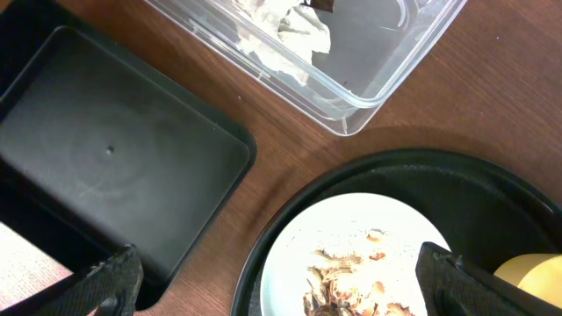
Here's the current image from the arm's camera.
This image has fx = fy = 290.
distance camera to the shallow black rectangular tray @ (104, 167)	29 centimeters.
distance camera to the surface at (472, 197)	29 centimeters.
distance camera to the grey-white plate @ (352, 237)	28 centimeters.
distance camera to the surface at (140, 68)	30 centimeters.
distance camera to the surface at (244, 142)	29 centimeters.
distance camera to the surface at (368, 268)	28 centimeters.
